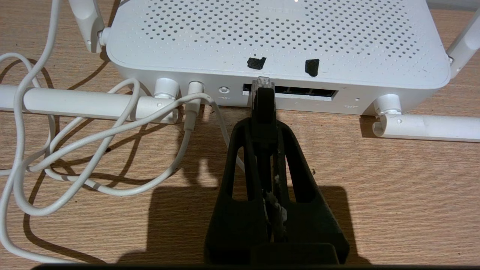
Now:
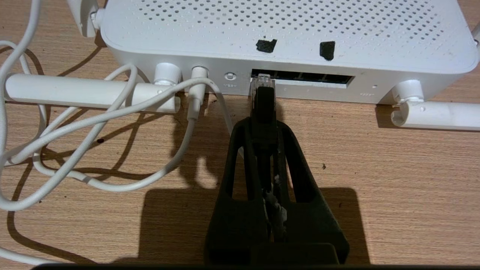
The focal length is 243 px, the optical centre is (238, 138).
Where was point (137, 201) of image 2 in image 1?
[141, 205]
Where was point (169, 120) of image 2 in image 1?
[171, 130]
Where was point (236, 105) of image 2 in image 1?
[232, 116]
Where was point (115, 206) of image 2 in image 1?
[121, 210]
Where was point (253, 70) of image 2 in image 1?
[245, 85]
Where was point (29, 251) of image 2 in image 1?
[44, 251]
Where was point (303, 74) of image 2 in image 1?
[291, 88]
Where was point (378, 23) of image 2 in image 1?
[360, 42]
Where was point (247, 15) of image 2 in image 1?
[240, 35]
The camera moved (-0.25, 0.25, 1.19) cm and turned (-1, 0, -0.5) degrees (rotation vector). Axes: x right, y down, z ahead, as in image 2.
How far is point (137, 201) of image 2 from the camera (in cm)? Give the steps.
In image 1: (141, 205)
Lens distortion: small
Without the rotation = (141, 205) rotated by (1, 0, 0.5) degrees = (141, 200)
Parallax in x = 141 - 137 = 4 px, too small to triangulate
Depth ~ 12.3 cm
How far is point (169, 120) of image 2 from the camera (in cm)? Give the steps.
In image 1: (171, 130)
Lens distortion: small
Without the rotation = (171, 130) rotated by (1, 0, 0.5) degrees = (171, 125)
Parallax in y = 125 - 120 = 5 px, too small to triangulate
Depth ~ 14.2 cm
